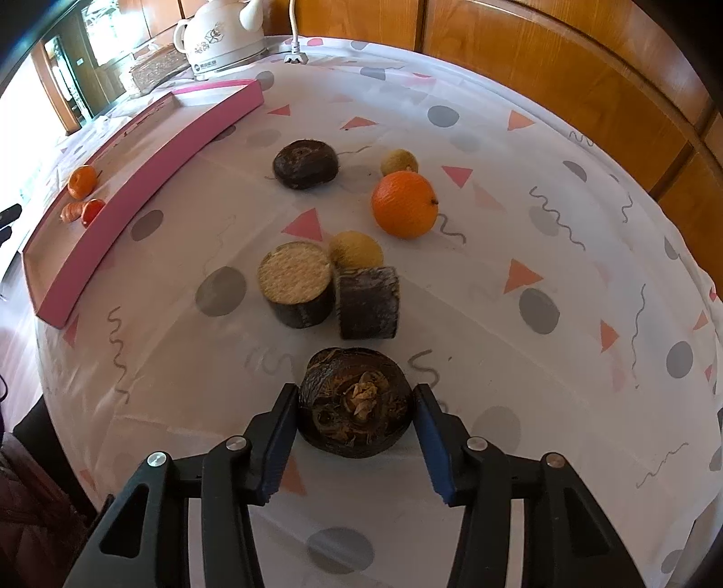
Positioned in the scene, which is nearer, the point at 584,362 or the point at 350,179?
the point at 584,362

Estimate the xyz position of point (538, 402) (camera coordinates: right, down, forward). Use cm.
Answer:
(9.9, 4.7, 12.2)

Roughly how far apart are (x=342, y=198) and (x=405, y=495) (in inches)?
6.79

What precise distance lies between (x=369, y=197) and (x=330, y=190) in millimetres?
27

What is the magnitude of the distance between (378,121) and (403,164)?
95 mm

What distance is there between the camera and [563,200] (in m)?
0.176

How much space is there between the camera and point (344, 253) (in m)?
0.131

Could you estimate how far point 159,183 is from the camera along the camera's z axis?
17.0cm

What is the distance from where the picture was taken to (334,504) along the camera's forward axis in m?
0.103

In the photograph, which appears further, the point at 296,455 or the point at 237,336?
the point at 237,336

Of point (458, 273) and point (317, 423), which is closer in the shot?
point (317, 423)

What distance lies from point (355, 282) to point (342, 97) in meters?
0.246

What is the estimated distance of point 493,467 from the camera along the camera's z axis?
0.063 metres

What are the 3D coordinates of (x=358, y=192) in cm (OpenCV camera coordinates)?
(0.2, -8.2, 17.3)

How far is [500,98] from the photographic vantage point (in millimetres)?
218

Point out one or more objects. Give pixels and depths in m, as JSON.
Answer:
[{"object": "dark round fruit", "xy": [356, 403], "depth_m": 0.097}]

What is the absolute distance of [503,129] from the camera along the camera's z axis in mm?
191

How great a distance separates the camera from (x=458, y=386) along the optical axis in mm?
127
